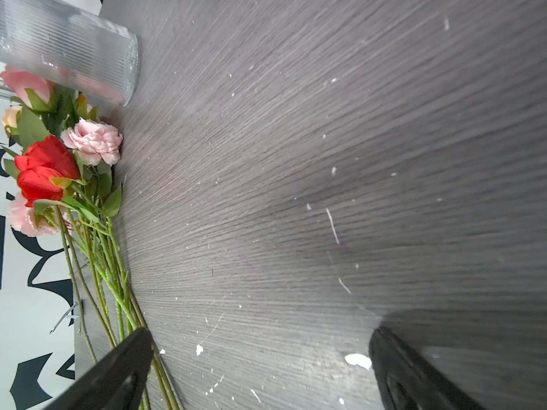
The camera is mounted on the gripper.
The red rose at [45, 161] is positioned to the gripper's left.
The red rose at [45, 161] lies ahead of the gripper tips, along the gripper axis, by 208 millimeters.
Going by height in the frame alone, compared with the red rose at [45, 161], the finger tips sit lower.
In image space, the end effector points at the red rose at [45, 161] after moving up.
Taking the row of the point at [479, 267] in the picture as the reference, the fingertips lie below it.
